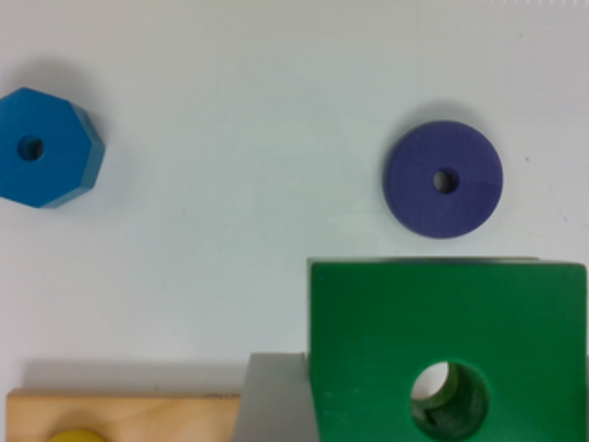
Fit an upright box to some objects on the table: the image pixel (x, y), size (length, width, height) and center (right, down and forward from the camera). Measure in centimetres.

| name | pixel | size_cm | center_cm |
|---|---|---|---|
| purple round disc | [442, 179] | [7.6, 7.4, 1.5] | [9.8, -2.7, 38.0] |

